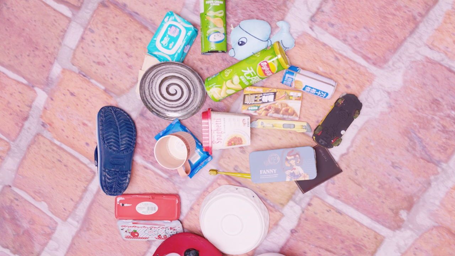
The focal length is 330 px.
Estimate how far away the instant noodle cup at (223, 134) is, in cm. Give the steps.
Edge pixels: (202, 131), (250, 131)
Physical span ≈ 12.8 cm
Apparent span = 250 - 202 = 48 px
Depth = focal length * physical span / apparent span = 330 * 12.8 / 48 = 88.0 cm
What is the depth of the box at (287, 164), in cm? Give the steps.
Edge pixels: (250, 168), (315, 162)
Physical span ≈ 17.4 cm
Apparent span = sqrt((315 - 250)^2 + (168 - 162)^2) = 65 px
Depth = focal length * physical span / apparent span = 330 * 17.4 / 65 = 88.3 cm
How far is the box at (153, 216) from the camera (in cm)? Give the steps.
Edge pixels: (115, 216), (179, 216)
Physical span ≈ 19.1 cm
Apparent span = 179 - 115 = 64 px
Depth = focal length * physical span / apparent span = 330 * 19.1 / 64 = 98.5 cm
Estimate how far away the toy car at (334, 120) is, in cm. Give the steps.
Edge pixels: (356, 96), (320, 145)
Physical span ≈ 15.8 cm
Apparent span = sqrt((356 - 320)^2 + (145 - 96)^2) = 61 px
Depth = focal length * physical span / apparent span = 330 * 15.8 / 61 = 85.5 cm
